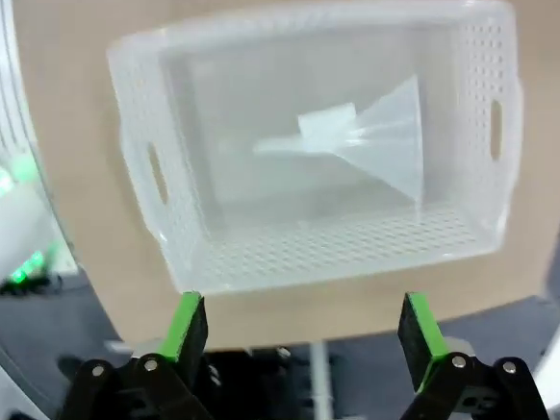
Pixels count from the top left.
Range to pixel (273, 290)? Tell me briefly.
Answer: The camera is 15.1 in from pixel (273, 290).
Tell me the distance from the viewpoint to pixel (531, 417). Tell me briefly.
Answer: Roughly 2.4 in from the viewpoint.
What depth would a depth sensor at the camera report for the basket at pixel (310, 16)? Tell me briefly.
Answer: 8.8 in, roughly.
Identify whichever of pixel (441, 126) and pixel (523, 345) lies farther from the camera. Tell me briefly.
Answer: It's pixel (523, 345).
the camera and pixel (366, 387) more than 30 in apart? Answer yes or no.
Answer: Yes.
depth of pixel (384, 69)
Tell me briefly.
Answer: Looks like 10.9 in.
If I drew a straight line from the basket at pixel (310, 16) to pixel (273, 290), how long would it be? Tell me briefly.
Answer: 11.1 in
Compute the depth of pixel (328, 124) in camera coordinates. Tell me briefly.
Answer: 11.8 in or so.
